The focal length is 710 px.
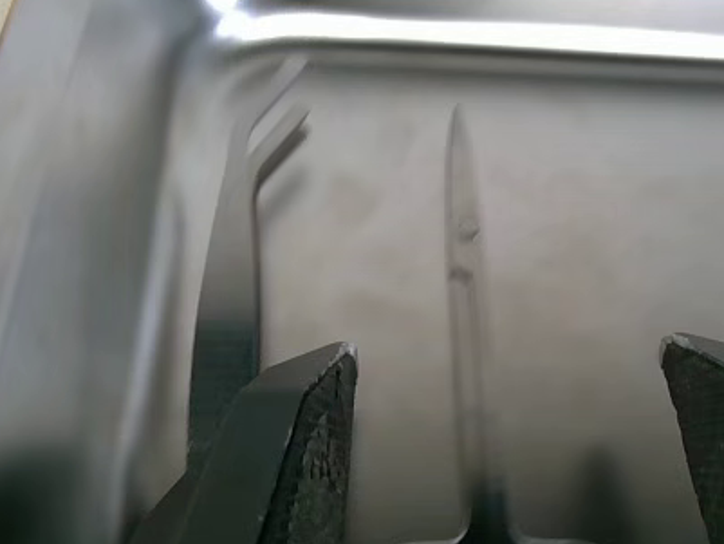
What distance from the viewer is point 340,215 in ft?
0.407

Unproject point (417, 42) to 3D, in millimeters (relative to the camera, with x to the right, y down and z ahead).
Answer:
(12, -49, 154)

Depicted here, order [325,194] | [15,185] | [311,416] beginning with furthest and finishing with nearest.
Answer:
[325,194] → [15,185] → [311,416]

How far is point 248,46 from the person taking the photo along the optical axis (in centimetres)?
14.7

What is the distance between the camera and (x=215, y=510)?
0.209ft

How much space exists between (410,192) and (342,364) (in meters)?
0.059

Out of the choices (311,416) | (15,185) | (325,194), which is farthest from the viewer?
(325,194)

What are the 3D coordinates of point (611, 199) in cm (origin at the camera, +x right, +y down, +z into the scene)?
(5.0, -1.5, 13.9)

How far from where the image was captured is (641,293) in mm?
119

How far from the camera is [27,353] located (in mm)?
100

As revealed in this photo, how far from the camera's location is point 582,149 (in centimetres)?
14.5

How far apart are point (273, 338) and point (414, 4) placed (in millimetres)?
83

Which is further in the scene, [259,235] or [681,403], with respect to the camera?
[259,235]

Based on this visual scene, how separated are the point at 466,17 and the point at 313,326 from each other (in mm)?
82

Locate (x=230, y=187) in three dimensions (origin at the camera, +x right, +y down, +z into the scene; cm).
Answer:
(-2.4, -1.5, 13.5)

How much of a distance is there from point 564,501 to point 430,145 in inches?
2.90

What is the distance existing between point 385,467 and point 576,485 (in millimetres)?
29

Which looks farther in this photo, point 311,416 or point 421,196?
point 421,196

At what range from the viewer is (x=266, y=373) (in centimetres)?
8.3

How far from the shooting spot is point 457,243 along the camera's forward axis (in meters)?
0.122

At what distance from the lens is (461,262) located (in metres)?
0.120

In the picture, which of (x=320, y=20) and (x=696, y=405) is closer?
(x=696, y=405)

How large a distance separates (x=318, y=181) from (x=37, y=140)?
1.87 inches
